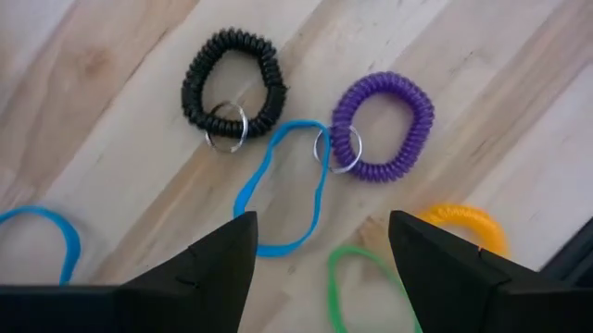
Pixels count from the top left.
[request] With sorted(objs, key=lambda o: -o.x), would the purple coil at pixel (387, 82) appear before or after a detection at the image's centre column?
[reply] Before
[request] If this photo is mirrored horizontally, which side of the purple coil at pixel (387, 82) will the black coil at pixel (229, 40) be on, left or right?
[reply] Right
